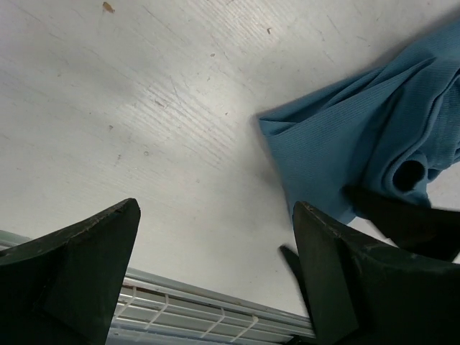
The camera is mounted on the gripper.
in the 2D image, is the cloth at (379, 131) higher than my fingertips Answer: Yes.
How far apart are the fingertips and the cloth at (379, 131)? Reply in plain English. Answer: About 18.0 centimetres from the cloth at (379, 131).
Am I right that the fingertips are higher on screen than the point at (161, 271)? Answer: Yes.
